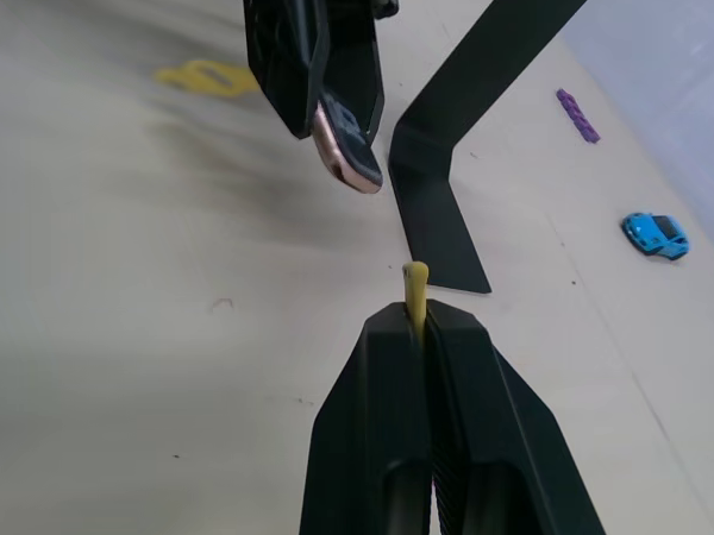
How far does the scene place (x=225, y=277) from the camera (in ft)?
0.60

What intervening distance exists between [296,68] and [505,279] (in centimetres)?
20.5

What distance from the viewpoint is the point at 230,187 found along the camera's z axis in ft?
0.70

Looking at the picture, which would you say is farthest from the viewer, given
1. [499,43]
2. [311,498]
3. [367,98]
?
[499,43]

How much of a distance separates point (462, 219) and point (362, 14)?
152 millimetres

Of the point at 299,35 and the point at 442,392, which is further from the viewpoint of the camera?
the point at 299,35

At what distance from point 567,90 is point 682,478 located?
55.2 cm

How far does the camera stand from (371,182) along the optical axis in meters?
0.15

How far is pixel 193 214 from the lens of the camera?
0.19 metres

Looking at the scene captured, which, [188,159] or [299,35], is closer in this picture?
[299,35]

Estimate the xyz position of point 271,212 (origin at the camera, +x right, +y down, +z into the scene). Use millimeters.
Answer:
(-39, -25, 218)

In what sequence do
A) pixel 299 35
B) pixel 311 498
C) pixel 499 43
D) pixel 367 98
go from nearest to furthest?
pixel 311 498 < pixel 299 35 < pixel 367 98 < pixel 499 43

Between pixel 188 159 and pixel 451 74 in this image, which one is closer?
pixel 188 159

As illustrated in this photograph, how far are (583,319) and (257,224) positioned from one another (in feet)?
0.77

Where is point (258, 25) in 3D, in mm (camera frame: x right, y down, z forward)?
(-30, -75, 145)

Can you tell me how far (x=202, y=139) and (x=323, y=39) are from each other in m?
0.10

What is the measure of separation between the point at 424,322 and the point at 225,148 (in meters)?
0.17

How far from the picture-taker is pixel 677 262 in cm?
50.5

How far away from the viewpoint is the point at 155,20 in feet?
0.83

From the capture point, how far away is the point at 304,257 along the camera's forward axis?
21.2 cm

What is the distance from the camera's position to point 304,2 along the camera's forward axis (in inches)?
5.40

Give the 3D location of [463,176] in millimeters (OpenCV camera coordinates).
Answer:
(80, -67, 346)

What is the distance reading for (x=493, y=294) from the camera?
27.9cm
